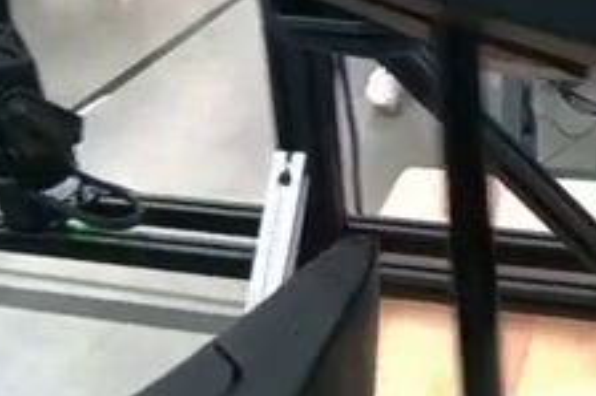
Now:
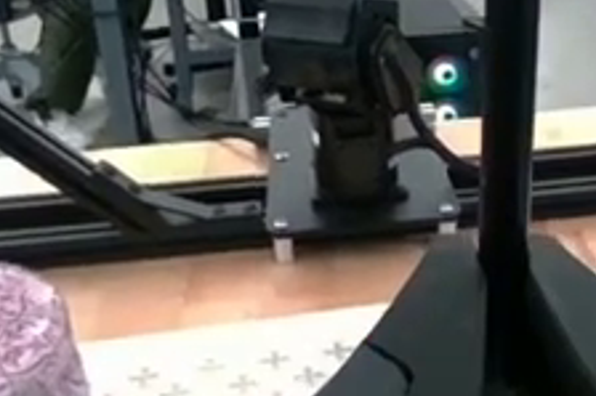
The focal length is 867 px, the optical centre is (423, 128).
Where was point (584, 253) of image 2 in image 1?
out of view
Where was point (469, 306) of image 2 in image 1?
on the gripper
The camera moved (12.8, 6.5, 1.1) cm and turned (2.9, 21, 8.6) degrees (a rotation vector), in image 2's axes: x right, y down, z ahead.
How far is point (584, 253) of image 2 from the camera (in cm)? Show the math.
Same point in image 1: out of view, so can't triangulate
Depth ≈ 55.0 cm
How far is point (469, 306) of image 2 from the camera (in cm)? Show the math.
Same point in image 1: it moves with the camera, so can't triangulate
Depth ≈ 8.3 cm
